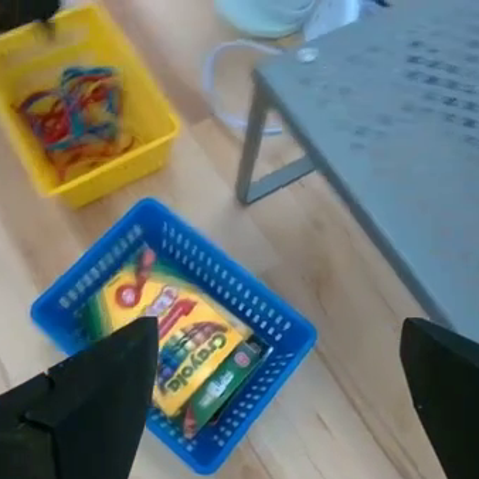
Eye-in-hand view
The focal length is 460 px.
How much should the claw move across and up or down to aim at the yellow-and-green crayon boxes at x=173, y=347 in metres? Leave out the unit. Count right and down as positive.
-0.054, +0.111
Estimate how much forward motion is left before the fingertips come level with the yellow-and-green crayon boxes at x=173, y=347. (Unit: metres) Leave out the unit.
0.174
